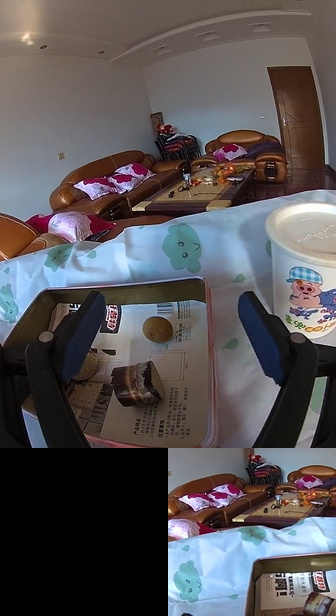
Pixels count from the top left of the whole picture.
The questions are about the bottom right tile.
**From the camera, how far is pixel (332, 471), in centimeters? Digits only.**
343.1

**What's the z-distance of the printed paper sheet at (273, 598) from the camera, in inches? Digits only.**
8.4

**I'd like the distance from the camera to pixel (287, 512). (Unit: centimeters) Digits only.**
167.5

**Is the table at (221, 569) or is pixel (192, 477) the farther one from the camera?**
pixel (192, 477)

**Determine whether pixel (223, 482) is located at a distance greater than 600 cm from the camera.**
No

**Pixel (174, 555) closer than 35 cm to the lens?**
Yes

